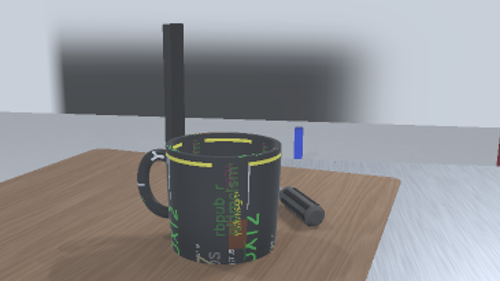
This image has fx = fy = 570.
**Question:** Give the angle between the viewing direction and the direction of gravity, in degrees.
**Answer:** 78°

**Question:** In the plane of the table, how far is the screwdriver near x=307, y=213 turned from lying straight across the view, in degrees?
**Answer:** 71°

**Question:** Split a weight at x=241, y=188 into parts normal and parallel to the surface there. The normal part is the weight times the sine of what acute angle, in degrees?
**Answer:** 2°

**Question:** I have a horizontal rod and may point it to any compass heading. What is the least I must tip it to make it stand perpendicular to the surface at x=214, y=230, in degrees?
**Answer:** 3°

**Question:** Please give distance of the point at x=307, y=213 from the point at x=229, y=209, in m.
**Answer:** 0.11 meters

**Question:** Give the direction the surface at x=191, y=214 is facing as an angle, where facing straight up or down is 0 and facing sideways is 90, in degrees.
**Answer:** 87°

